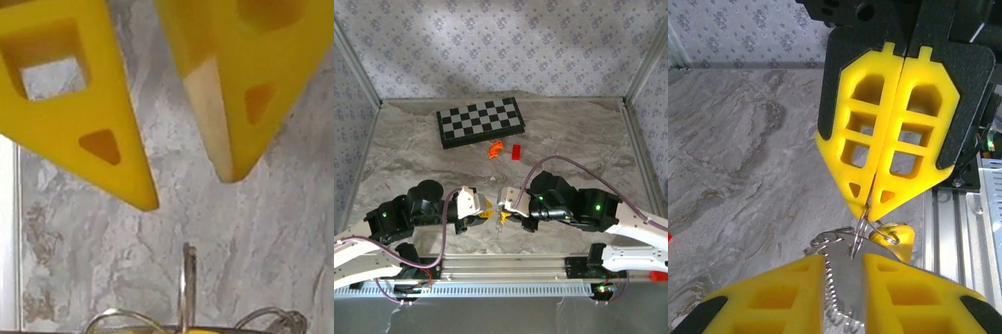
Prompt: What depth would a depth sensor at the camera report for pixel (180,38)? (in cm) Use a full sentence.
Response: Pixel (180,38) has a depth from the camera of 10.6 cm.

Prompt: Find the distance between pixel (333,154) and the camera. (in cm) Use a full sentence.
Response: The depth of pixel (333,154) is 41.0 cm.

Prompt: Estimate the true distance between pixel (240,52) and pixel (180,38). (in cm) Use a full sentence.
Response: A straight line from pixel (240,52) to pixel (180,38) would be 2.3 cm long.

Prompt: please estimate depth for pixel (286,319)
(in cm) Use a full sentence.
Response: From where the picture was taken, pixel (286,319) is about 35.0 cm away.

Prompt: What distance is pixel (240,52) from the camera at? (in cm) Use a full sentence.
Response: Looking through the camera, pixel (240,52) is about 8.6 cm away.

